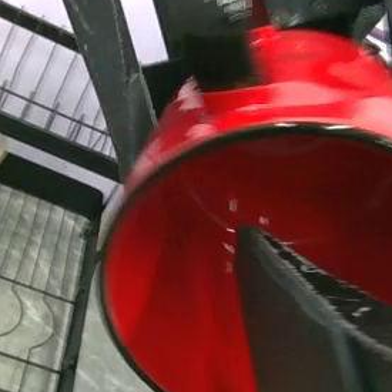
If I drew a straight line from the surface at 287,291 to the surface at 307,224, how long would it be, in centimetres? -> 6.9
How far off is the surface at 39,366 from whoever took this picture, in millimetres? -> 526
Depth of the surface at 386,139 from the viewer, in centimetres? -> 10.2
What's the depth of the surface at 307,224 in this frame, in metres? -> 0.172
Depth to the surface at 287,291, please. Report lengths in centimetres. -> 10.5
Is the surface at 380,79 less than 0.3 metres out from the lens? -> yes
